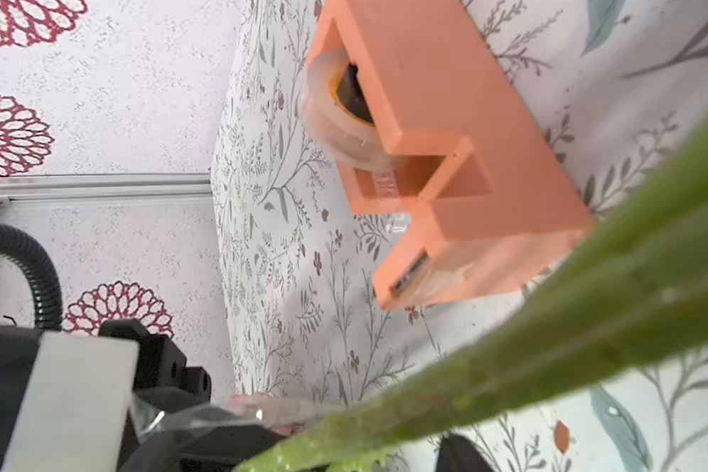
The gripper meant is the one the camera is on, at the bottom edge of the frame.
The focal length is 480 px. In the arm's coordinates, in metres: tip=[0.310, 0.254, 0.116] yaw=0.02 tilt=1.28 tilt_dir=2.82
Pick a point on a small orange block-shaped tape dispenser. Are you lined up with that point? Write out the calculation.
Small orange block-shaped tape dispenser: pixel (471, 256)
Going straight down, the gripper lands at: (679, 382)
Gap right in the image ≈ -0.030 m
Gap up in the image ≈ 0.028 m
Image right, in the arm's axes = (cos(yaw), sin(yaw)) = (cos(0.02), sin(0.02)) = (1.000, 0.020)
Image up, in the arm's axes = (-sin(yaw), cos(yaw)) = (-0.020, 1.000)
Move = gap right * image right + gap up * image up = -0.030 * (1.000, 0.020) + 0.028 * (-0.020, 1.000) = (-0.031, 0.027) m
Goal = tip + move = (0.310, 0.254) + (-0.031, 0.027) = (0.279, 0.281) m
Length of the move = sqrt((-0.031)^2 + 0.027^2) = 0.041 m
Lined up (within 0.02 m)? 0.041 >= 0.02, so no
